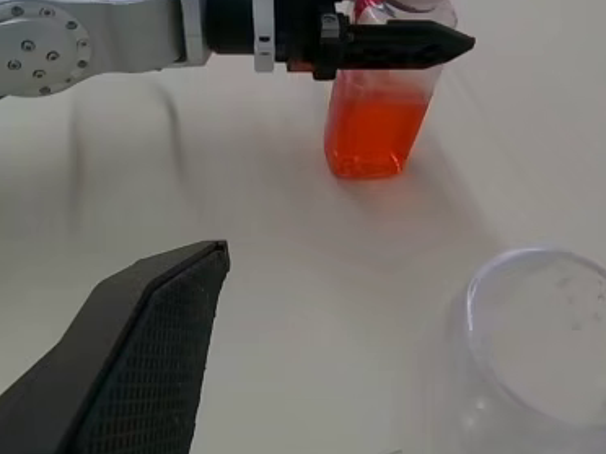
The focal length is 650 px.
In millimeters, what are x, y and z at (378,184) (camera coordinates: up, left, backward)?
(29, -53, -439)

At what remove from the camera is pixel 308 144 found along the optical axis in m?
0.458

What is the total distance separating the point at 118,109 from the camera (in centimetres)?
45.8

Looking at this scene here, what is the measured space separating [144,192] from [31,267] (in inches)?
3.05

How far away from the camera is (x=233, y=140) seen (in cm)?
45.0

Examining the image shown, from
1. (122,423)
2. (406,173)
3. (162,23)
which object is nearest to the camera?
(122,423)

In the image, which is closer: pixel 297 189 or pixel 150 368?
pixel 150 368

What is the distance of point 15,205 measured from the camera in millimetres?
397

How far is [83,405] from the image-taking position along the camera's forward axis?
0.206 ft

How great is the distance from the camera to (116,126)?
0.447 metres

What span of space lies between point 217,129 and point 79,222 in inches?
4.52

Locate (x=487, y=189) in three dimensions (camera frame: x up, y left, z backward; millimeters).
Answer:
(27, -133, -448)

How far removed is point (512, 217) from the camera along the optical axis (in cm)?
43.3

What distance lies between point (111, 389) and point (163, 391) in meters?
0.013

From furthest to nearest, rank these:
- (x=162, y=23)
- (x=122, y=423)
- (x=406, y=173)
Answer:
(x=406, y=173) > (x=162, y=23) > (x=122, y=423)

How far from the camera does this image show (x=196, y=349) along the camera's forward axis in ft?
0.296

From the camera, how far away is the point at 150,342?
0.075 metres

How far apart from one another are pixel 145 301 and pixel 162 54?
0.303m

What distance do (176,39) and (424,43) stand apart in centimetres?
13.3

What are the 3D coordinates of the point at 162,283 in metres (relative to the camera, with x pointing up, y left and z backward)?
(-0.007, 0.017, -0.082)

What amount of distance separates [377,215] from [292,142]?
8.4cm

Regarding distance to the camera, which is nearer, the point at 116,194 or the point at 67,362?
the point at 67,362

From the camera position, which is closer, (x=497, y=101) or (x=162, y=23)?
(x=162, y=23)
